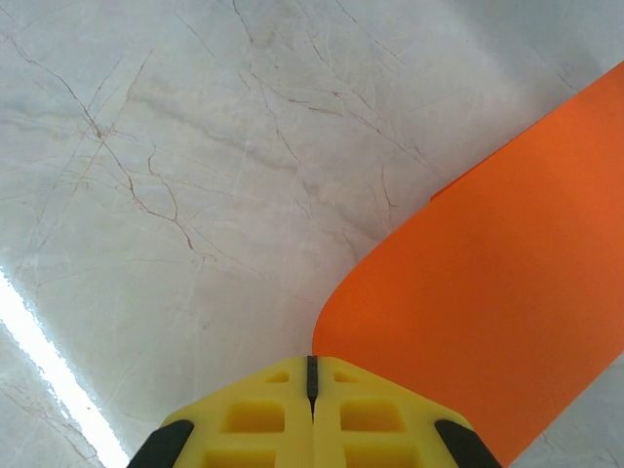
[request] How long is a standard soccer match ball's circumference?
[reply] About 70 centimetres
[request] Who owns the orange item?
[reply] I can't tell from the photo who owns it.
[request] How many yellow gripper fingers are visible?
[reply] Two fingers
[request] distance from camera to the sheet at <487, 292> (inches)?
[reply] 5.0 inches
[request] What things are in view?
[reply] A flat orange sheet-like item, a yellow gripper with dark parts, and a pale marble-patterned surface.
